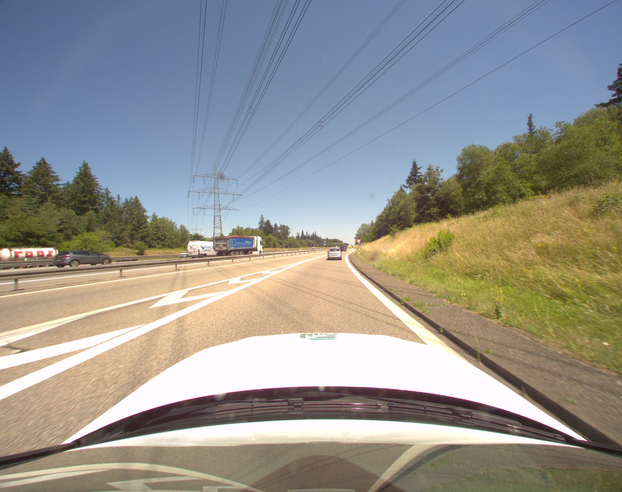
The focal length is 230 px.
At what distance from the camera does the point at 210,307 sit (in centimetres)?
582

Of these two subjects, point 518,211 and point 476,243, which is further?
point 518,211

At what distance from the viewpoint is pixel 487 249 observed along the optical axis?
359 inches

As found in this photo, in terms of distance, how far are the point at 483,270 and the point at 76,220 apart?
110707 millimetres

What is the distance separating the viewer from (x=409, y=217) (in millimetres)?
60721

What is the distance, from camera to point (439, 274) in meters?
8.63

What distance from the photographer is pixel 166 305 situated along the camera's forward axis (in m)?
5.97

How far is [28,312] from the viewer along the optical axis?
5568 mm

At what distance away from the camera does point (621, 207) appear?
667 cm

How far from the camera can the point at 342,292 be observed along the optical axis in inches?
303

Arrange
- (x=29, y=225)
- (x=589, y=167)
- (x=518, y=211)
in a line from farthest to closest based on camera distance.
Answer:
(x=29, y=225) → (x=589, y=167) → (x=518, y=211)

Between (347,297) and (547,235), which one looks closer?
(347,297)

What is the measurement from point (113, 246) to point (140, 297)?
8575 centimetres

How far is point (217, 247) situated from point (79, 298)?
25.1m

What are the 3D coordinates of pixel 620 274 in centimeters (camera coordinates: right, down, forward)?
(588, 58, 449)

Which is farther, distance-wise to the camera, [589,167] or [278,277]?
[589,167]

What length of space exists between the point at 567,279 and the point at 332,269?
37.4ft

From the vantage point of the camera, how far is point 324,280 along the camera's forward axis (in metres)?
10.5

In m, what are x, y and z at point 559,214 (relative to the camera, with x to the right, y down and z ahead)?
(8.71, -1.04, 8.30)

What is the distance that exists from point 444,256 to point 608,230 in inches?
224

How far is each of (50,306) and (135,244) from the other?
80602 mm

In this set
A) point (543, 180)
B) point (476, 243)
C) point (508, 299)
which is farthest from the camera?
point (543, 180)

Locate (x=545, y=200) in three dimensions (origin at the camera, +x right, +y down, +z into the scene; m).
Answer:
(10.30, -1.92, 10.40)
